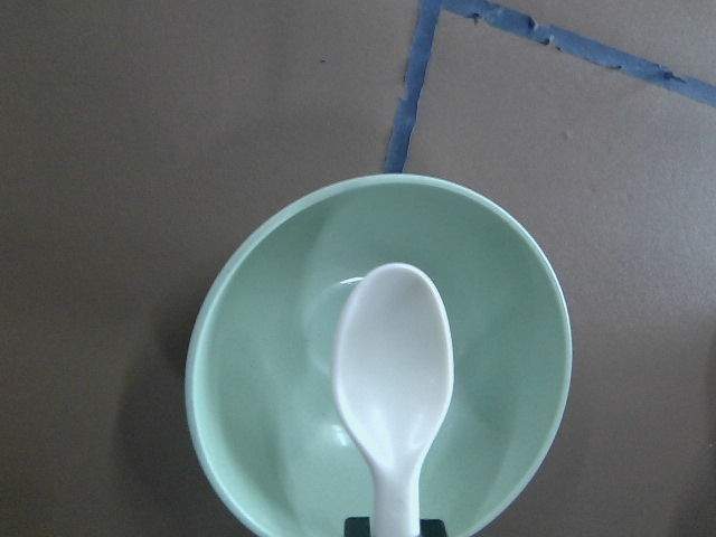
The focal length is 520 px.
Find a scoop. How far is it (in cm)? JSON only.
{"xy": [394, 346], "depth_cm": 15.7}
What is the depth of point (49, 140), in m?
0.192
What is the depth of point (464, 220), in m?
0.185
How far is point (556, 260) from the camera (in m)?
0.247
